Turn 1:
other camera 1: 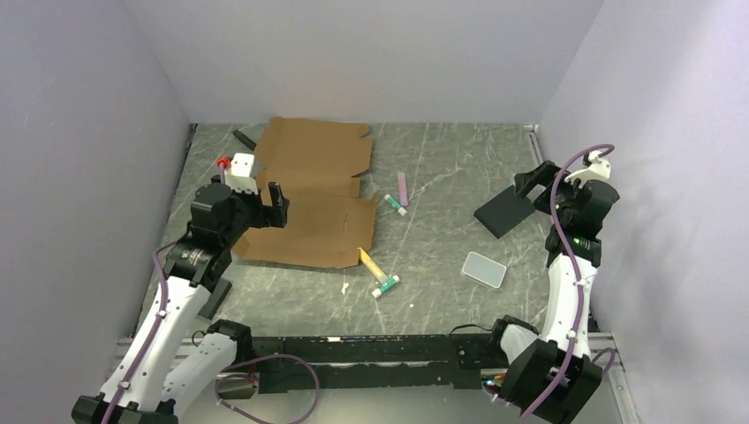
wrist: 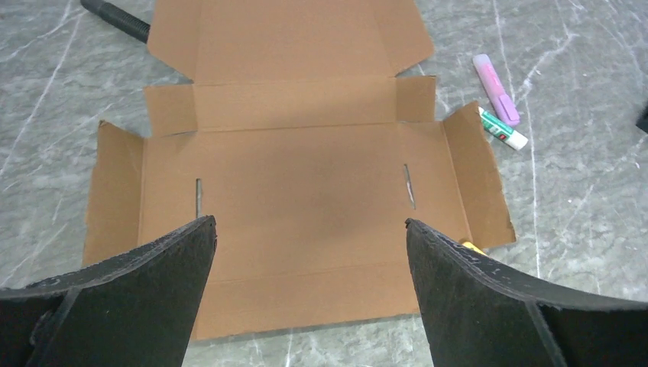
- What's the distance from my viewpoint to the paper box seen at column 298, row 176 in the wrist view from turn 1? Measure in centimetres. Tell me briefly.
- About 40.6 centimeters from the camera.
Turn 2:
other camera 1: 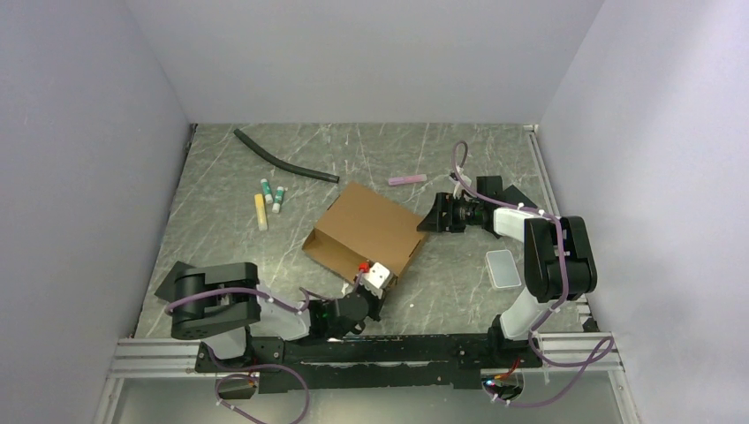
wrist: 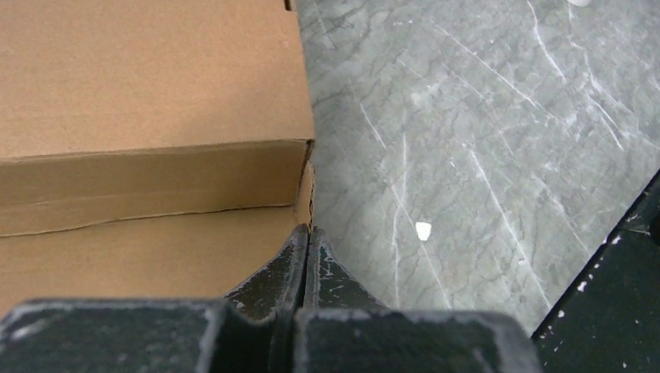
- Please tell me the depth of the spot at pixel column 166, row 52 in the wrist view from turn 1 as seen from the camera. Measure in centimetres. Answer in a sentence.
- It's 40.4 centimeters away.
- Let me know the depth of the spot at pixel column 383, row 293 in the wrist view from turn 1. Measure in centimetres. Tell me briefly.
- 37.1 centimeters from the camera.
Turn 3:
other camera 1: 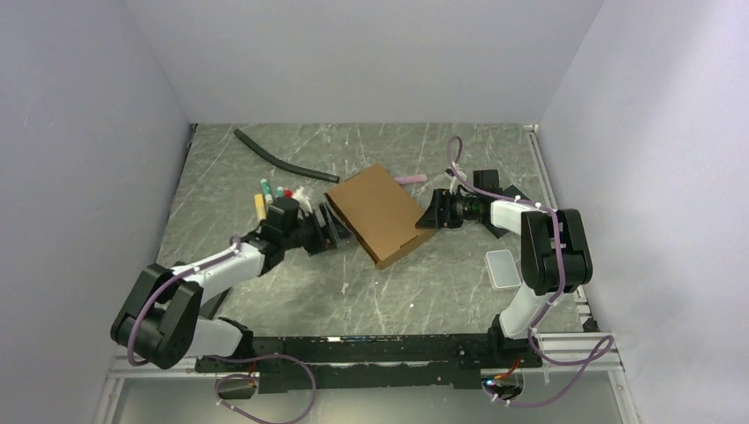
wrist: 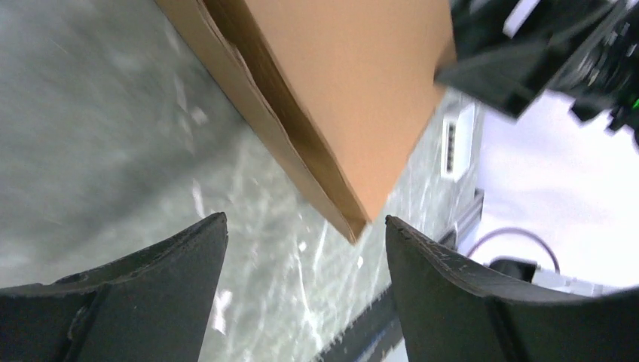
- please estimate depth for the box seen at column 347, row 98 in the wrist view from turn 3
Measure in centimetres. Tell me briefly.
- Estimated at 17.8 centimeters.
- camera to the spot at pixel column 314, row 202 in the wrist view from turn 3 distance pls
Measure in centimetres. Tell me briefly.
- Somewhere near 25.7 centimeters.
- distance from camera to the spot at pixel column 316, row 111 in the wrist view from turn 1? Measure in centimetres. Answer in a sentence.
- It's 43.2 centimeters away.
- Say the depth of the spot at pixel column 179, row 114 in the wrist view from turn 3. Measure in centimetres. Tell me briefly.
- Around 17.6 centimeters.
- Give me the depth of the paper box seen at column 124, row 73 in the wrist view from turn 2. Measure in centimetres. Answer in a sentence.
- It's 13.6 centimeters away.
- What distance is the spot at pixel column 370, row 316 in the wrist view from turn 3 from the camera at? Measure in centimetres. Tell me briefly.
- Close to 40.7 centimeters.
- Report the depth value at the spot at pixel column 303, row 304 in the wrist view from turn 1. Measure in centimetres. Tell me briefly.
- 36.0 centimeters, roughly.
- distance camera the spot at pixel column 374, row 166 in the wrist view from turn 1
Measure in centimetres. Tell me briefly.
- About 42.0 centimeters.
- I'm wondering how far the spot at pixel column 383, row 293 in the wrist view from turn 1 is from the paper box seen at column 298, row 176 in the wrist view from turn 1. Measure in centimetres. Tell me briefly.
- About 16.9 centimeters apart.
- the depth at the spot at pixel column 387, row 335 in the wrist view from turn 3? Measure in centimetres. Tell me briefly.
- 45.6 centimeters or so.
